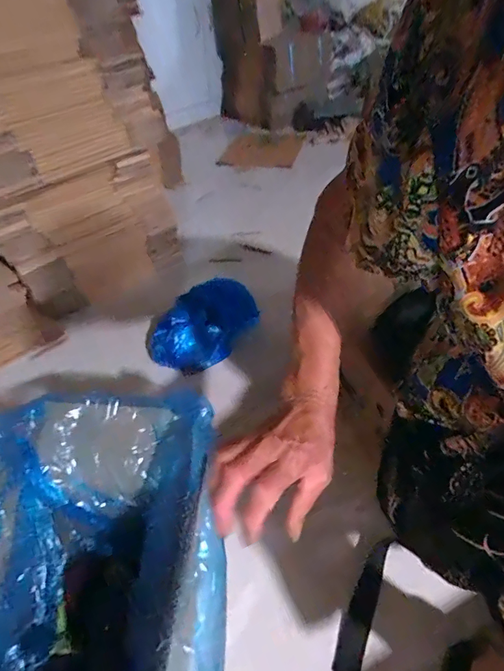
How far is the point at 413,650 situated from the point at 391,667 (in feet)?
0.11

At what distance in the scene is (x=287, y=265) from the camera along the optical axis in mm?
1412

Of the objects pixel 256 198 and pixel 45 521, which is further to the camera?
pixel 256 198

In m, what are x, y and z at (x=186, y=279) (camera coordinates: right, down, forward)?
(-0.190, -0.164, 1.206)

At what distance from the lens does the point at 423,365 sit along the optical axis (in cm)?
41.4

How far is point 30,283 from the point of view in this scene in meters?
0.90

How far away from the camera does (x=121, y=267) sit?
41.41 inches

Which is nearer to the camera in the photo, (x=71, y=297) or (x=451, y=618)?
(x=451, y=618)

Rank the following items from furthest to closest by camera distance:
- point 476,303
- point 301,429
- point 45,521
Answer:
point 45,521
point 301,429
point 476,303

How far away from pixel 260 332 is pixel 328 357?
0.46m

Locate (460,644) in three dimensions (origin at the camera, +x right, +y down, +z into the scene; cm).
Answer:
(25.3, 37.5, 50.2)

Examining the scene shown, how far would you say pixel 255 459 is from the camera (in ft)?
1.14

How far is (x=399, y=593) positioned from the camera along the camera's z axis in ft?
1.82

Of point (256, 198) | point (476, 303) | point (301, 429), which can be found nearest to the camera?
point (476, 303)

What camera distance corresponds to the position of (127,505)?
45.2cm

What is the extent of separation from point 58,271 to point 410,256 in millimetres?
858

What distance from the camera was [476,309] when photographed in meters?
0.26

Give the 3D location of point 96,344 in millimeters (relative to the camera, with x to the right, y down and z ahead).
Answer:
(-386, 22, 1027)

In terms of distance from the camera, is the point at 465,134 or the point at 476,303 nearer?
the point at 465,134

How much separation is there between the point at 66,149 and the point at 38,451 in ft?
1.93

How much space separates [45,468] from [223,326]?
1.532ft

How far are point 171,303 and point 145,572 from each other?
0.83 meters

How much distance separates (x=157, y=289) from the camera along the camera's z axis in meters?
1.15
